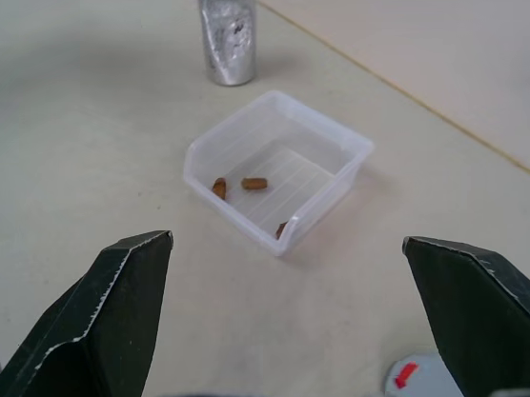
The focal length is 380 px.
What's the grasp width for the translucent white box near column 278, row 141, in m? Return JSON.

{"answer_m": 0.103}

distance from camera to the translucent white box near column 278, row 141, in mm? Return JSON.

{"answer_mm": 332}

